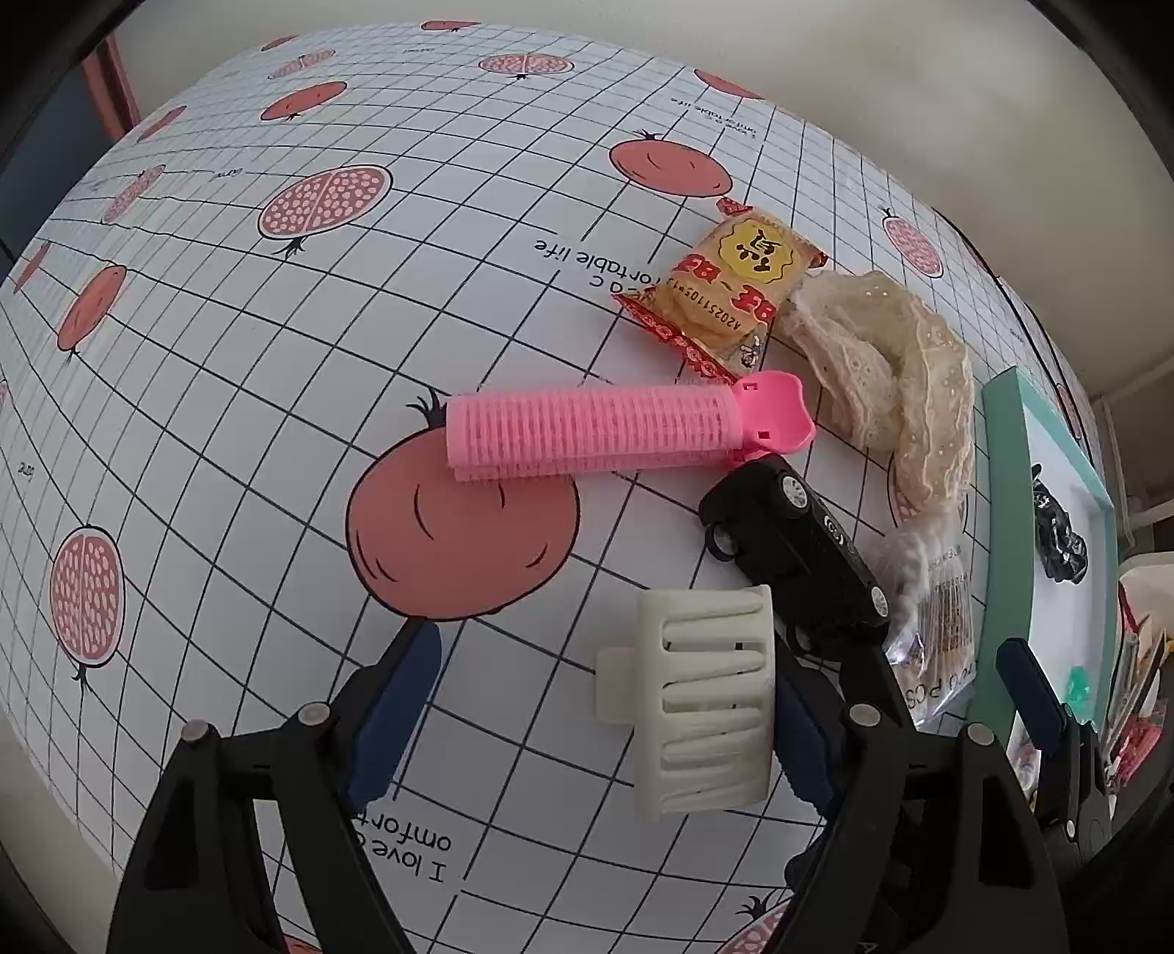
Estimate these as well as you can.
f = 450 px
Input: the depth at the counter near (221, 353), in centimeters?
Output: 12.9
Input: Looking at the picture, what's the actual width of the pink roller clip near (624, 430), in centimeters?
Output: 2.5
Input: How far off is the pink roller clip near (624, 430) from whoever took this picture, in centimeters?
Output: 13.0
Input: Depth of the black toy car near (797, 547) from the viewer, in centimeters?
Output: 12.3
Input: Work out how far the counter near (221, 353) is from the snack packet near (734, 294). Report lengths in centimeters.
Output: 20.3
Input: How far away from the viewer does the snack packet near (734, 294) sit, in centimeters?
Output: 15.1
